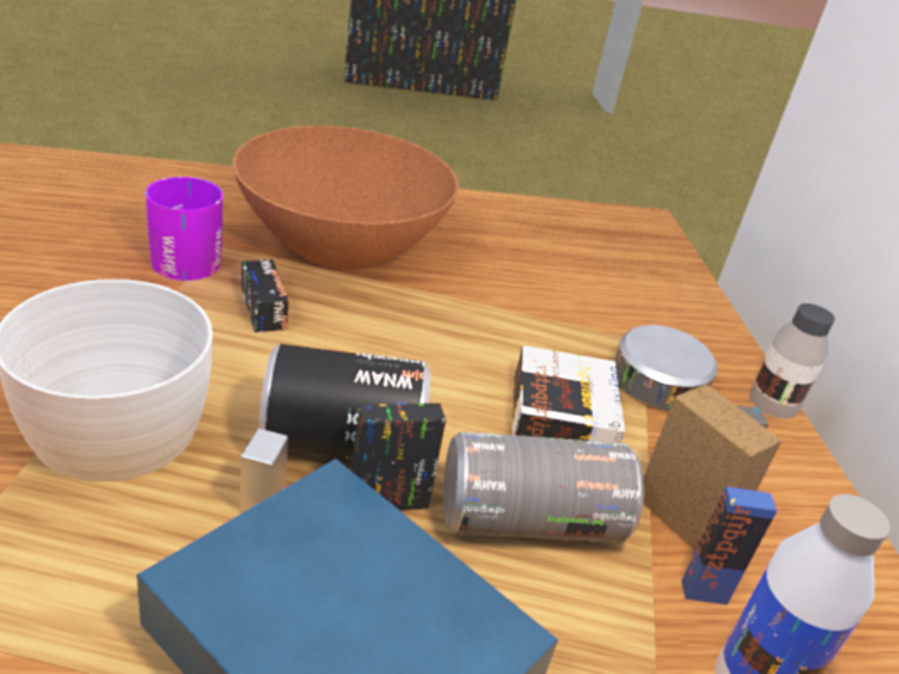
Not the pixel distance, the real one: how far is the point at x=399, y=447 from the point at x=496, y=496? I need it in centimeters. 7
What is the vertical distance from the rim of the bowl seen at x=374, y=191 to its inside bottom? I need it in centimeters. 8
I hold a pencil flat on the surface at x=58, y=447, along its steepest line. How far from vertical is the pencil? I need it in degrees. 9
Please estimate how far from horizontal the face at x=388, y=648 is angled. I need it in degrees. 0
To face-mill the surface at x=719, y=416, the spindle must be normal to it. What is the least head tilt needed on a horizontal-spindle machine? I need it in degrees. 90
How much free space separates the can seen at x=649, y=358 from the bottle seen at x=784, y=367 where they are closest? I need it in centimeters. 4
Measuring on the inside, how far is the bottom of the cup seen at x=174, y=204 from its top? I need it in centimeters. 7
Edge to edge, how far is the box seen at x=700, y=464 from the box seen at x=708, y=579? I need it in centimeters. 2
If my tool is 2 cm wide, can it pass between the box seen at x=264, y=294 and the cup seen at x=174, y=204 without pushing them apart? Yep
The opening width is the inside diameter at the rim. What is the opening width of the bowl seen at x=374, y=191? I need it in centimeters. 21
